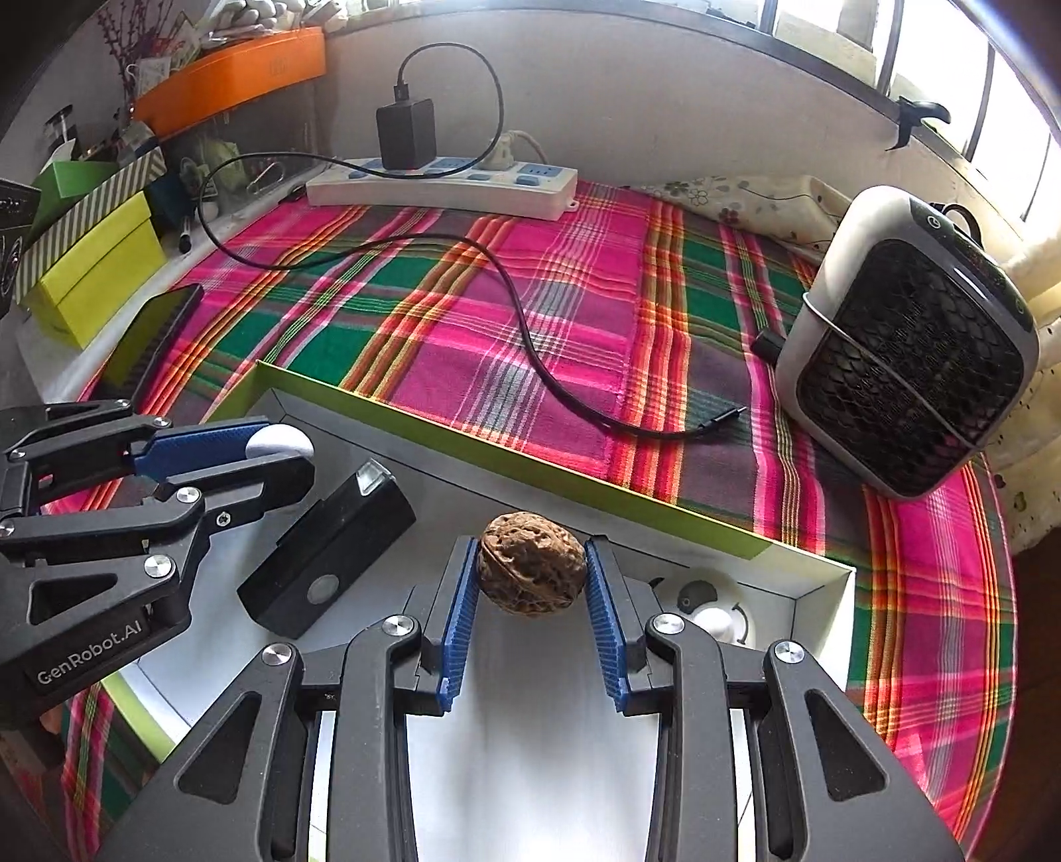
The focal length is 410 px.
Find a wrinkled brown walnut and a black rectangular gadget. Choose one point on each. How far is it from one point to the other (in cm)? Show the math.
Wrinkled brown walnut: pixel (532, 564), depth ≈ 10.1 cm
Black rectangular gadget: pixel (331, 548), depth ≈ 11.1 cm
Difference across the image ≈ 6.0 cm
Depth difference = 11.1 - 10.1 = 1.0 cm
Distance = √(difference across the image² + depth difference²) = √(6.0² + 1.0²) = 6.1 cm
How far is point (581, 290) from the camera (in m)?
0.225
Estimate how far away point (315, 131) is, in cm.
36.9
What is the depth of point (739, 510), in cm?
15.0
